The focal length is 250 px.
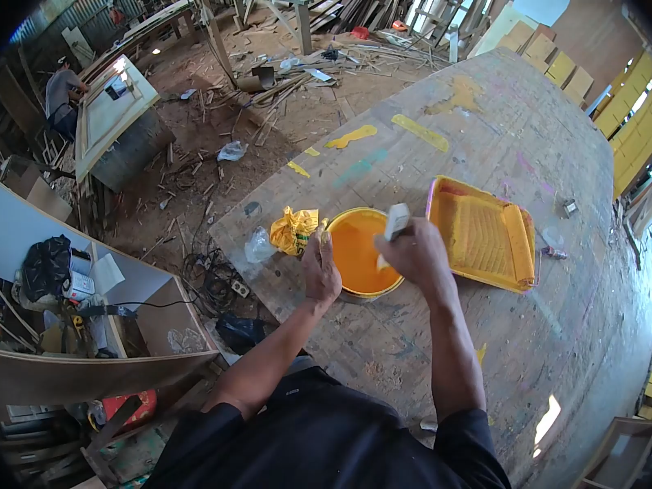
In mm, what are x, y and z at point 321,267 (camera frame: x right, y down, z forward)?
(-8, 40, 439)

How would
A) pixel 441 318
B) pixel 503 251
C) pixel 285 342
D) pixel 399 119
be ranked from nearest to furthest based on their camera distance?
1. pixel 441 318
2. pixel 285 342
3. pixel 503 251
4. pixel 399 119

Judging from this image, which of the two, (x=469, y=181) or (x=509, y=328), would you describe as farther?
(x=469, y=181)

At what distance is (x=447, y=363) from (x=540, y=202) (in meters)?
0.828

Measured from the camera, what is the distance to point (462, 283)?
0.624 meters

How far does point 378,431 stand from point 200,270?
1.483 metres

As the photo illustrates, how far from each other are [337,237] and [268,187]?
29.5 cm

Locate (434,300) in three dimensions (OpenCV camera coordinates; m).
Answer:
(0.144, 0.074, 0.306)

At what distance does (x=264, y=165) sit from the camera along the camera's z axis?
168.8cm

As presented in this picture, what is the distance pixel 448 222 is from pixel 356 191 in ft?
0.944

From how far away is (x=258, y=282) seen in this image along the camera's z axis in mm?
659

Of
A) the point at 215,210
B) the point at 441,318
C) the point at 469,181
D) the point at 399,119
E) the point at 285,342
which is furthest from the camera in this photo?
the point at 215,210

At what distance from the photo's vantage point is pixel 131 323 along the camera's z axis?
1345 millimetres

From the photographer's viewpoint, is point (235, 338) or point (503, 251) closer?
point (503, 251)

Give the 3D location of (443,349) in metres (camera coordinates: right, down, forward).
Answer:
(0.171, 0.151, 0.313)

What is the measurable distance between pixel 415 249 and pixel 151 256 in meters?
1.897

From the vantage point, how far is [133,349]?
52.05 inches

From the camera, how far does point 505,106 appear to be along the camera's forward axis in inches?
33.79

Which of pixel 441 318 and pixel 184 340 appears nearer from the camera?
pixel 441 318

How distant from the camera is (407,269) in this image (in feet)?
1.082

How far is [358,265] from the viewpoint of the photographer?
58.5 centimetres

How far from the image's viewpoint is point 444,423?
0.954 feet

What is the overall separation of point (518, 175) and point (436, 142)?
361 mm
